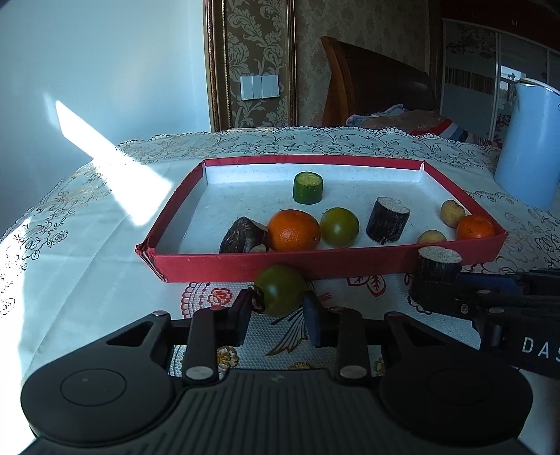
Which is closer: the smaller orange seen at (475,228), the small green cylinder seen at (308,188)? The smaller orange
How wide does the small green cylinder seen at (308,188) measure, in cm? 3.2 cm
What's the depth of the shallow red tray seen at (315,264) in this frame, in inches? 7.0 in
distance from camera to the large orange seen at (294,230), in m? 0.193 m
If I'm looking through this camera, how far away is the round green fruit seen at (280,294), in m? 0.149 m
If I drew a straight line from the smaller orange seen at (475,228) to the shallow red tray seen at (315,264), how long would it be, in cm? 16.3 cm
